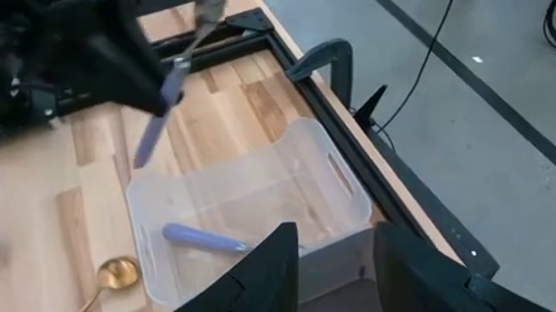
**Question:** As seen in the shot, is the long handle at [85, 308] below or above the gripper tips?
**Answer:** below

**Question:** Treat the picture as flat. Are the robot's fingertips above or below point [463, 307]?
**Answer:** above

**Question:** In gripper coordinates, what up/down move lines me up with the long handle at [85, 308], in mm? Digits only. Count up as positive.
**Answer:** -209

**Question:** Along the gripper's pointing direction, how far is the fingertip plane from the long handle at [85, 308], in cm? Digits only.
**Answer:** 22.0

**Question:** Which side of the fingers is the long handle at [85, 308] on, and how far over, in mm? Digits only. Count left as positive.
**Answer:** +218

